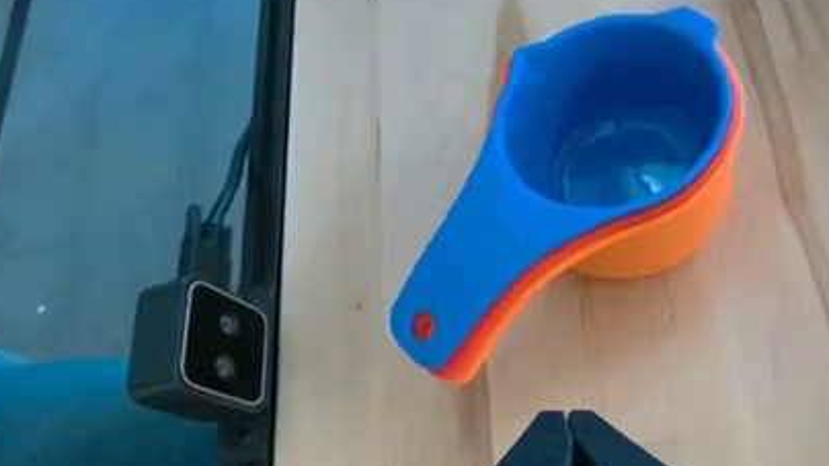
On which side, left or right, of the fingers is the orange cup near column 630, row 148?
Looks like right.
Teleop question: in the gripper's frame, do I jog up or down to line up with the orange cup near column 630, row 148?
Shift up.
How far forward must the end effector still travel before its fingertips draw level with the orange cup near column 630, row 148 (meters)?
The orange cup near column 630, row 148: 0.165 meters.
